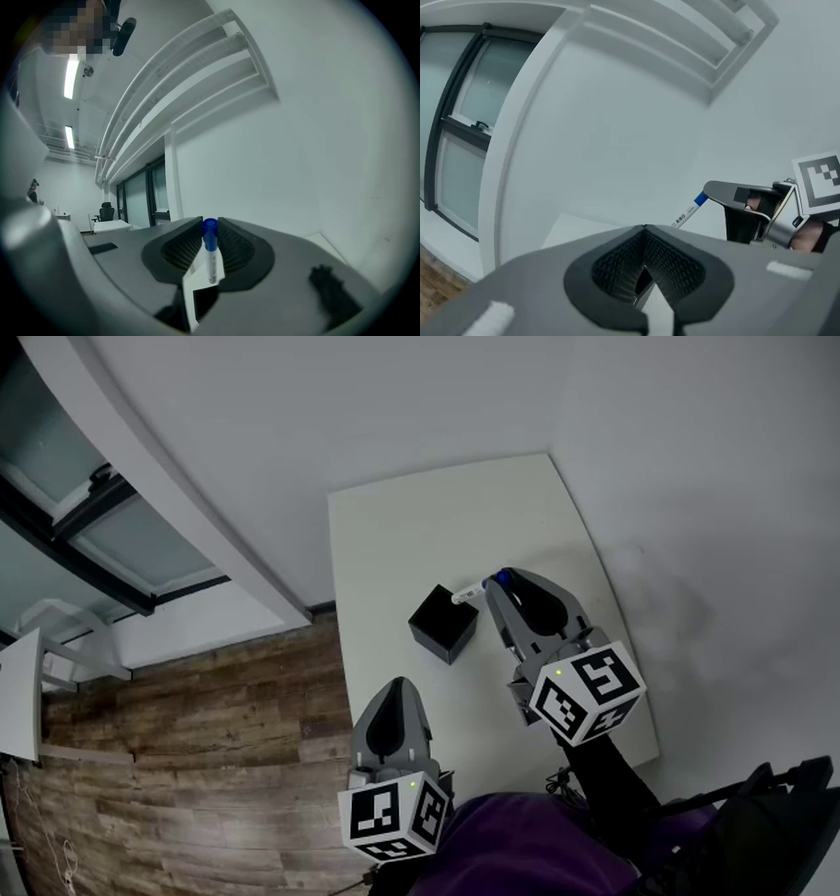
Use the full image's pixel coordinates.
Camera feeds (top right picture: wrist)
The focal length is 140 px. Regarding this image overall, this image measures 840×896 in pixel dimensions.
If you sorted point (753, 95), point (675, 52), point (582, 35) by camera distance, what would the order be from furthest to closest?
point (675, 52), point (582, 35), point (753, 95)

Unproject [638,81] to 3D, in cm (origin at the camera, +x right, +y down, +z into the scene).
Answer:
(3.4, -44.3, 63.9)

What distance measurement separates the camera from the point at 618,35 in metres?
0.592

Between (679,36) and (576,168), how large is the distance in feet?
3.380

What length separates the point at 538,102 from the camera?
55.4 centimetres

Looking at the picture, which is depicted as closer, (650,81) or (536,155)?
(536,155)

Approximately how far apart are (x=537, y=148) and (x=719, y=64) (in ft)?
4.025

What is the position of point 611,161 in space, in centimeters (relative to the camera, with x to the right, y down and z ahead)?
(-8.6, -3.2, 64.3)

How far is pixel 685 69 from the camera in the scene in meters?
0.689

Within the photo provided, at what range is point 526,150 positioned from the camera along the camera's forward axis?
562 mm

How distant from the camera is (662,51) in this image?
651mm

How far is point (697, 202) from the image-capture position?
202 mm

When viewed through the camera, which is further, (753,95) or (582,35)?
(582,35)

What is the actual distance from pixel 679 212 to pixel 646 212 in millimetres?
199

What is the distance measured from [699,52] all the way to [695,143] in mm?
672

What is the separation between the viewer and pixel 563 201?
610 millimetres

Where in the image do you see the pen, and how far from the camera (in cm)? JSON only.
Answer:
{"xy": [688, 212], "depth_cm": 20.7}

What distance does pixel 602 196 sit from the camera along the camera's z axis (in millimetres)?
644
